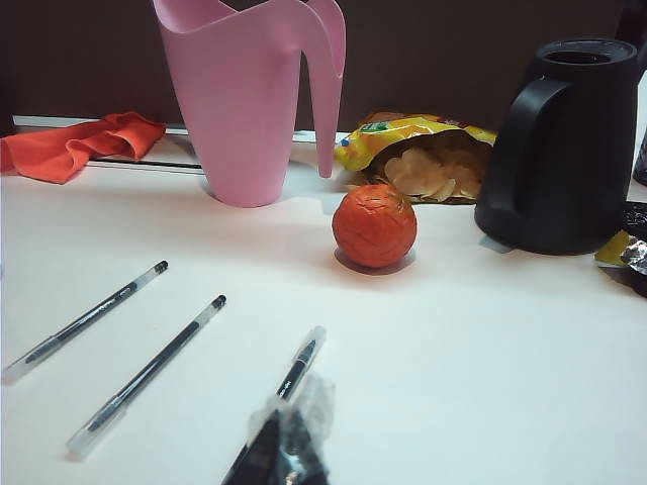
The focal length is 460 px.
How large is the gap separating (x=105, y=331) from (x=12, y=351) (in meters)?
0.061

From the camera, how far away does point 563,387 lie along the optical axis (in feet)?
0.966

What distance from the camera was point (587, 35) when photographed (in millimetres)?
563

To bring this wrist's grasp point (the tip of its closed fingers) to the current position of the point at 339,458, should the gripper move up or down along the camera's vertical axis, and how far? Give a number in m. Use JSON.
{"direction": "down", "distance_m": 0.082}

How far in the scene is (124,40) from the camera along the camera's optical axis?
671mm

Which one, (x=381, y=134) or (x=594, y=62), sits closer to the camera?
(x=594, y=62)

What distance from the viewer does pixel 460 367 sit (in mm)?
309

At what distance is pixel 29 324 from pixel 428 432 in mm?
299

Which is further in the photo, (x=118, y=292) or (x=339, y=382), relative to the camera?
(x=118, y=292)

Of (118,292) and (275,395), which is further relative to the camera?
(118,292)

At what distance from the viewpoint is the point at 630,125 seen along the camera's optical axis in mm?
397

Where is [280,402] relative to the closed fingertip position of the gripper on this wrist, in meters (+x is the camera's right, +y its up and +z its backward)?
(-0.021, -0.063, -0.189)

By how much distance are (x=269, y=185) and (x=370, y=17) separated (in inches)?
10.58

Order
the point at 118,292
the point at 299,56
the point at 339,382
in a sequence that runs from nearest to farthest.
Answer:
the point at 339,382 < the point at 118,292 < the point at 299,56

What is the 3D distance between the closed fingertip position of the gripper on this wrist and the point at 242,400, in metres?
0.206

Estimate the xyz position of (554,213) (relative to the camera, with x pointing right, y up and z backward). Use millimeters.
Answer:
(201, 24, -412)

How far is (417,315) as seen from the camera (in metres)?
0.356

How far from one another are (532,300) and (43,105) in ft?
2.591

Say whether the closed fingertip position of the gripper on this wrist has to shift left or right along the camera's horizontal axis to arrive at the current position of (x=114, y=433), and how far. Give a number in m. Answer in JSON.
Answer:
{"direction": "left", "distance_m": 0.115}

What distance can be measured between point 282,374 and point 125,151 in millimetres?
492

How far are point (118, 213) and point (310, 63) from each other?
27.2 centimetres

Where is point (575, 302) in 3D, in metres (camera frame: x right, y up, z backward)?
(0.197, -0.049, -0.369)

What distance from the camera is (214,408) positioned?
0.281m

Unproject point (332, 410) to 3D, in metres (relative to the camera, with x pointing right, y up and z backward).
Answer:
(0.002, -0.103, -0.280)

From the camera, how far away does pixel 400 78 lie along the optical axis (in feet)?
2.071

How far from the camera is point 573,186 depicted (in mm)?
401

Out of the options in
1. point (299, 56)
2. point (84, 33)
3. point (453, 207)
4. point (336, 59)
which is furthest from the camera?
point (84, 33)
